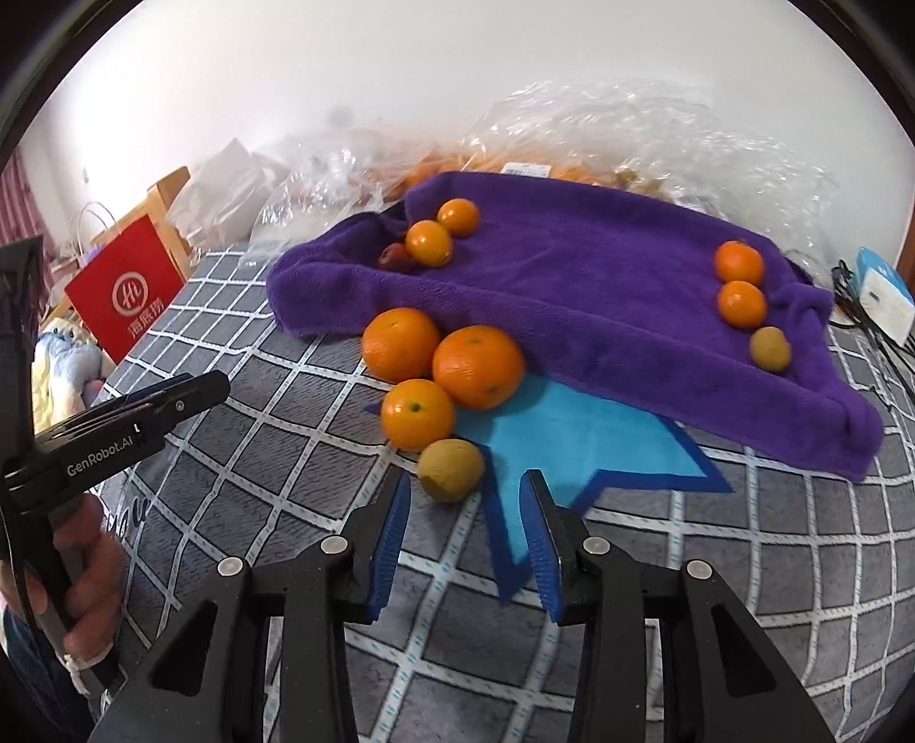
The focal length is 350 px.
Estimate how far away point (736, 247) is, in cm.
18.9
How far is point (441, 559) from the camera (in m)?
0.119
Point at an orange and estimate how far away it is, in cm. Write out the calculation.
Location: (478, 364)
Endpoints: (448, 335), (510, 396)
Size in the image = √((510 − 448)² + (396 − 335)²) = 87 px
Physical size ≈ 3.8 cm
Distance = focal length × physical size / size in the image = 350 × 3.8 / 87 = 15.3 cm
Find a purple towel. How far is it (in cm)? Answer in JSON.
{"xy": [605, 284], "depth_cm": 21.2}
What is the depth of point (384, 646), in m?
0.096
